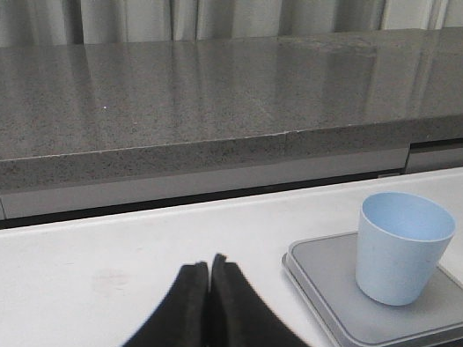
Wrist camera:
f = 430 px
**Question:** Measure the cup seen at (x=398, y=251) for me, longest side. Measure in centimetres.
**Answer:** 10.0

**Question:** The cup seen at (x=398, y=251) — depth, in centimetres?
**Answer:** 35.2

